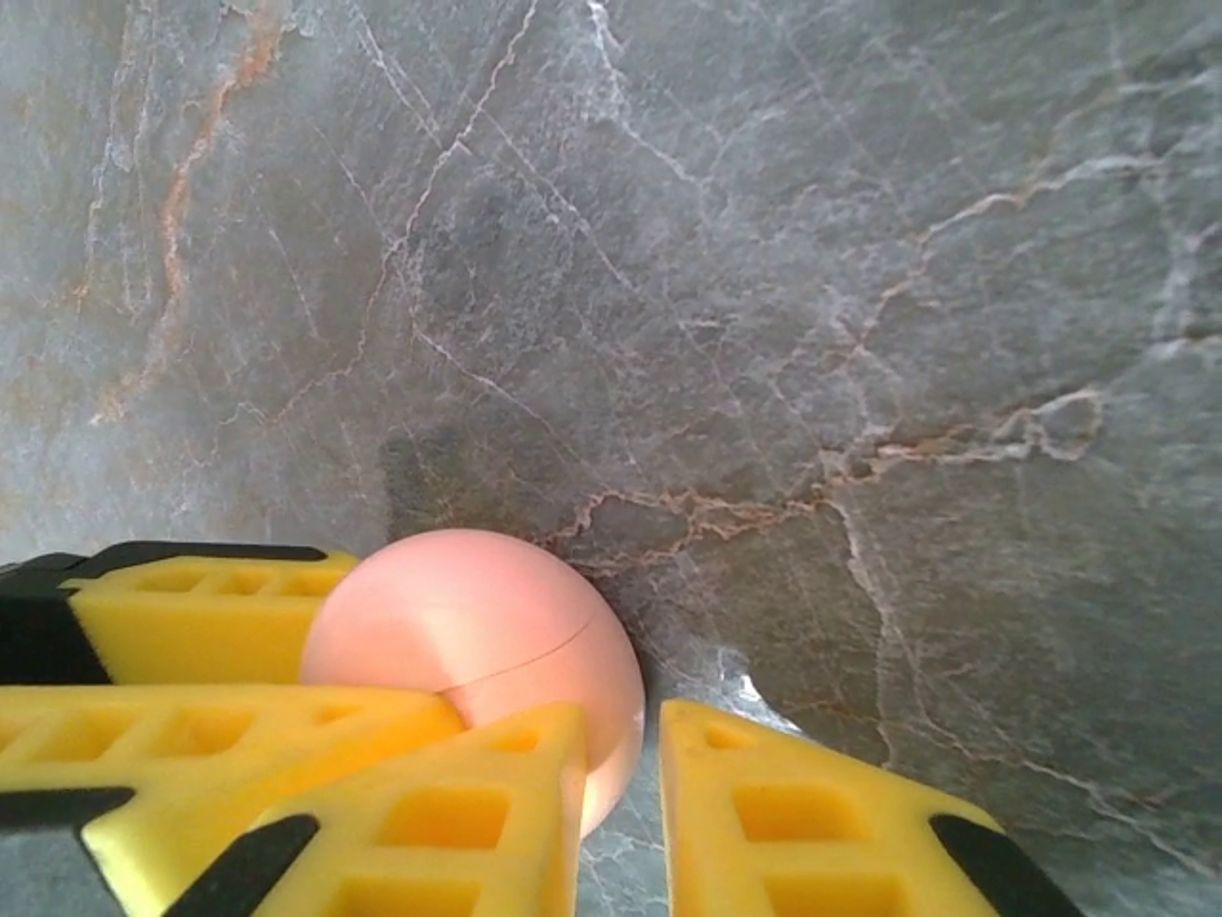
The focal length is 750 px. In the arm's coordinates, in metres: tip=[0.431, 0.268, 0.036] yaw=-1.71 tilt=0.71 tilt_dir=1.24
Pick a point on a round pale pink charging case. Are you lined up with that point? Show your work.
Round pale pink charging case: at (468, 616)
Where the gripper would land, going straight down: (637, 720)
Offset right in the image ≈ -0.019 m
Offset up in the image ≈ 0.013 m
Image right, in the arm's axes = (cos(yaw), sin(yaw)) = (cos(-1.71), sin(-1.71)) = (-0.139, -0.990)
Image up, in the arm's axes = (-sin(yaw), cos(yaw)) = (0.990, -0.139)
Move = offset right × image right + offset up × image up = -0.019 × (-0.139, -0.990) + 0.013 × (0.990, -0.139) = (0.016, 0.017) m
New position = tip + move = (0.431, 0.268) + (0.016, 0.017) = (0.447, 0.285) m
Length of the move = √(0.016² + 0.017²) = 0.023 m
Lined up (within 0.02 m)? 0.023 ≥ 0.02, so no
